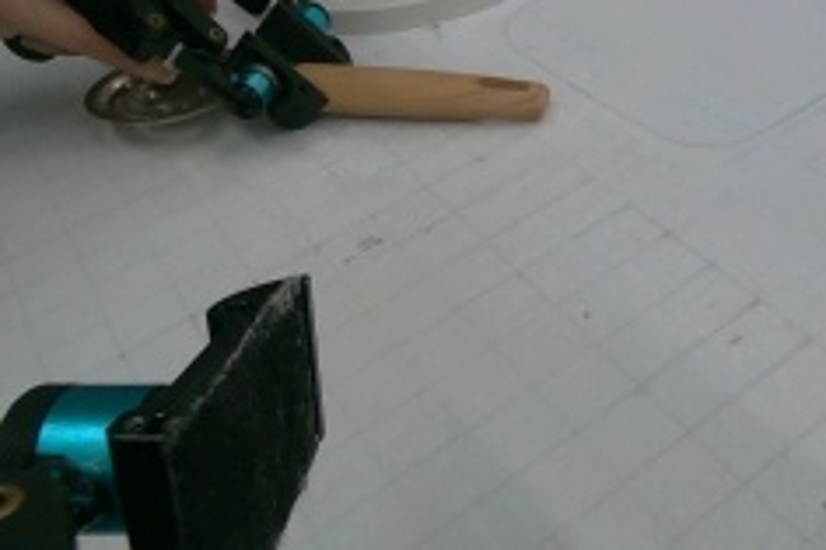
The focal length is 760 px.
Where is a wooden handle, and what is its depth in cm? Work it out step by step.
Location: (372, 92)
Edges: (319, 88), (546, 103)
Span in the image = √((546 - 319)² + (103 - 88)²) = 227 px
True span ≈ 9.3 cm
Depth = focal length × true span / span in the image = 760 × 9.3 / 227 = 31.1 cm
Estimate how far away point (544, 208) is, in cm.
26.9
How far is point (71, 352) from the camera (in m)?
0.252
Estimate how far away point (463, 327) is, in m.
0.237
